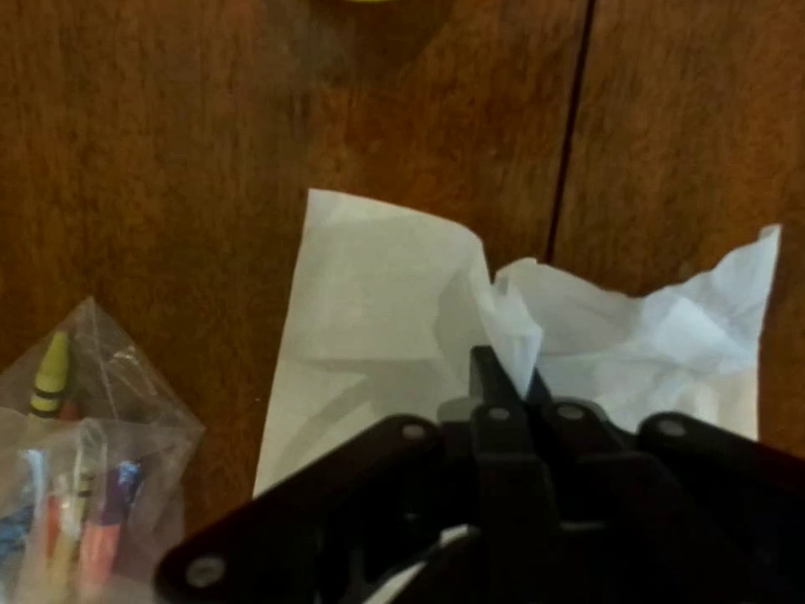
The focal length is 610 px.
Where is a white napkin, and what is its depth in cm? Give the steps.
Position in the image: (397, 303)
Edges: (282, 340), (756, 378)
Apparent size = √((756 − 282)² + (378 − 340)²) = 476 px
Real size ≈ 14.6 cm
Depth = focal length × real size ÷ apparent size = 610 × 14.6 ÷ 476 = 18.7 cm
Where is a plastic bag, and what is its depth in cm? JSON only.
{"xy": [17, 504], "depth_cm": 14.6}
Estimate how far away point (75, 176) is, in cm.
17.5
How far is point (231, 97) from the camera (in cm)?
16.9
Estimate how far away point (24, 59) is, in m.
0.166
